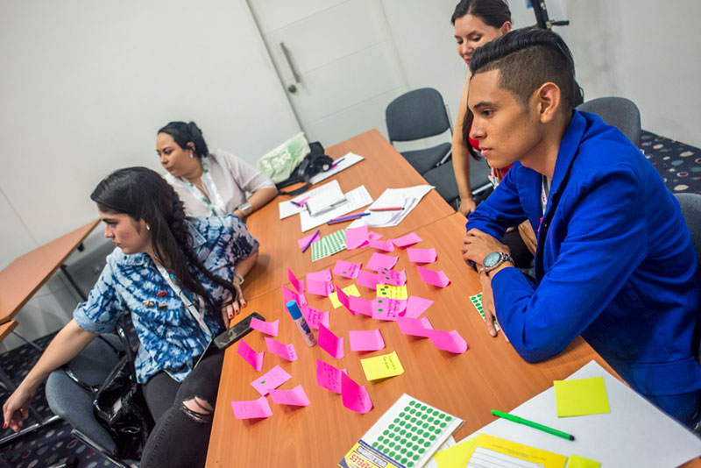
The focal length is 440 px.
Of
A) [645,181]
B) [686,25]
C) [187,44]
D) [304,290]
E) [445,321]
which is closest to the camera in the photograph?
[645,181]

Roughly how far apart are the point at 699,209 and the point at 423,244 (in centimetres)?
82

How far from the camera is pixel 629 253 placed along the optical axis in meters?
0.87

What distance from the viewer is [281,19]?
4.05m

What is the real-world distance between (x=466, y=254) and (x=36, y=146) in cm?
428

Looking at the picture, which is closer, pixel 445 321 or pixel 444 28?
pixel 445 321

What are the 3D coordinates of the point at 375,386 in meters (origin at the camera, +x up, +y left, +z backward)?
(-0.39, -0.06, -1.13)

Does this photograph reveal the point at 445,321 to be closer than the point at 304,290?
Yes

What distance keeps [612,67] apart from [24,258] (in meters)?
5.16

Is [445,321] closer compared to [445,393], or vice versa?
[445,393]

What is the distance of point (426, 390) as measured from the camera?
1054 mm

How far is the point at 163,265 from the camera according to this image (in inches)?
71.1

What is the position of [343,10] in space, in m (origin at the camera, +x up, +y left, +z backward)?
(2.08, 0.07, -4.06)

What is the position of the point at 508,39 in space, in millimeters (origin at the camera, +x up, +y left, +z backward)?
(461, -376, -1041)

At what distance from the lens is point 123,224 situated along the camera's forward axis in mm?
1699

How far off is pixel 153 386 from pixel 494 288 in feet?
4.60

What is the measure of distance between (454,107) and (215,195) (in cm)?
275

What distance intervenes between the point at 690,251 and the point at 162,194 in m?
1.76

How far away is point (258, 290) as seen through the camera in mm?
1890

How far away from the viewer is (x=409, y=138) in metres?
3.52

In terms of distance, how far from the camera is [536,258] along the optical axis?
117 cm

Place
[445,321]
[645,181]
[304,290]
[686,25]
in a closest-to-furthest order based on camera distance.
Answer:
[645,181] → [445,321] → [304,290] → [686,25]

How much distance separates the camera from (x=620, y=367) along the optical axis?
109 centimetres
